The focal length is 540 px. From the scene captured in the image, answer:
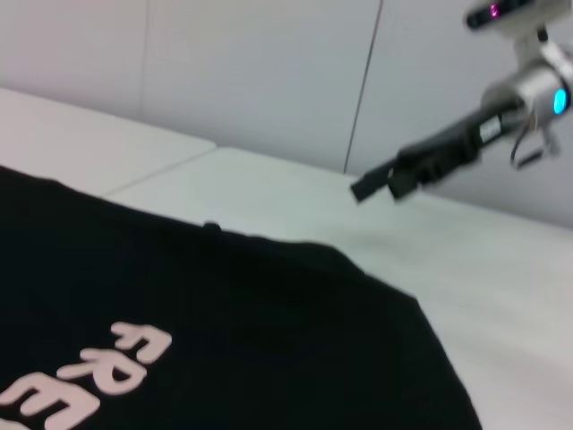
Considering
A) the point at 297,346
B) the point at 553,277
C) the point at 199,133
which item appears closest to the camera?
the point at 297,346

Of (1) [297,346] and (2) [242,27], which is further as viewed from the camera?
(2) [242,27]

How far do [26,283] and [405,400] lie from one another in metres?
0.291

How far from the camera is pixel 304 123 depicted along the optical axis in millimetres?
851

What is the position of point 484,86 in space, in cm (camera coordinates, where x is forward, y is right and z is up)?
(76.5, 28.3, 18.3)

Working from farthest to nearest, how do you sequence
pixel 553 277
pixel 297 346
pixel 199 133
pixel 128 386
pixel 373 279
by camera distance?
1. pixel 199 133
2. pixel 553 277
3. pixel 373 279
4. pixel 297 346
5. pixel 128 386

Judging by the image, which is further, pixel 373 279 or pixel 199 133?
pixel 199 133

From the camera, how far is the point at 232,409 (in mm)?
328

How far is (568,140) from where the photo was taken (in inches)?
29.81

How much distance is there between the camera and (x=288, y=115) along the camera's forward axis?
0.855m

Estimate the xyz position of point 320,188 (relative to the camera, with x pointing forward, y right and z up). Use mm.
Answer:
(752, 55, 41)

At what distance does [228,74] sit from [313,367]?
0.595m

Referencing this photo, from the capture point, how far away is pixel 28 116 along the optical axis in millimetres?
828

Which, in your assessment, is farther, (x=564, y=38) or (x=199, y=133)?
(x=199, y=133)

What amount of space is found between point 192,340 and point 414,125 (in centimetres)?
54.4

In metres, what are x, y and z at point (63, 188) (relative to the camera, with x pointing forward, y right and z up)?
(0.594, -0.235, 0.032)

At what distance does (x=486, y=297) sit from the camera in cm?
52.3

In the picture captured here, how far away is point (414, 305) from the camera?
1.531 feet

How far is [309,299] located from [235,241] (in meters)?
0.110

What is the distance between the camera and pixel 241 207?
2.101ft

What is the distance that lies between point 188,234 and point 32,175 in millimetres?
223

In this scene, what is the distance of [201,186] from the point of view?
0.682 meters

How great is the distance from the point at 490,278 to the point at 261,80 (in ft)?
1.524
